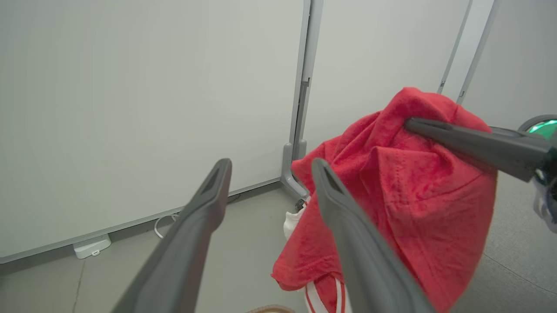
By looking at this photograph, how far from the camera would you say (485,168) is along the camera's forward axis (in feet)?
0.426

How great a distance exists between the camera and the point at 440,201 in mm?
135

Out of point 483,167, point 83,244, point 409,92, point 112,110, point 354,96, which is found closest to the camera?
point 483,167

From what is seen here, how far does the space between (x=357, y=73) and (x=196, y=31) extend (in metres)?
0.686

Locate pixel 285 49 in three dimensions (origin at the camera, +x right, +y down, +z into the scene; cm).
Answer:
(2.1, -33.7, 71.1)

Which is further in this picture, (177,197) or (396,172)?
(177,197)

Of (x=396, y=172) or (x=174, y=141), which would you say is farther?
(x=174, y=141)

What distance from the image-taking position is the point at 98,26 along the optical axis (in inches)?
17.56

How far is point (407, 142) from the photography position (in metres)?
0.160

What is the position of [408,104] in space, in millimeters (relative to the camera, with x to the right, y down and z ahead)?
(97, -34, 157)

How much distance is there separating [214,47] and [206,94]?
0.435 ft

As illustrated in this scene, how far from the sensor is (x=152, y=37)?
50.8cm

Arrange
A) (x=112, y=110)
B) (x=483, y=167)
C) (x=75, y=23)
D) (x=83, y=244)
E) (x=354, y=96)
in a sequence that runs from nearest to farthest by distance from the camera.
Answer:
(x=483, y=167)
(x=75, y=23)
(x=112, y=110)
(x=83, y=244)
(x=354, y=96)

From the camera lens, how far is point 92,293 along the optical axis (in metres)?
0.531

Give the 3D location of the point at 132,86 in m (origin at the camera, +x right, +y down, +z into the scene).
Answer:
(-0.371, -0.160, 0.527)

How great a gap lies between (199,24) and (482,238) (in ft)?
2.176

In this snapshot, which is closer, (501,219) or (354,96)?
(501,219)

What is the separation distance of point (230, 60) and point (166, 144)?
12.40 inches

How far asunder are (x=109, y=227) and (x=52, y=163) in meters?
0.252

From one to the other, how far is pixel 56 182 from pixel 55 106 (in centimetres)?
20.2

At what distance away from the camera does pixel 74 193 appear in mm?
550

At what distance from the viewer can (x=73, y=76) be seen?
0.457 meters

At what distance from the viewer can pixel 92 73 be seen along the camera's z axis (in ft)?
1.556
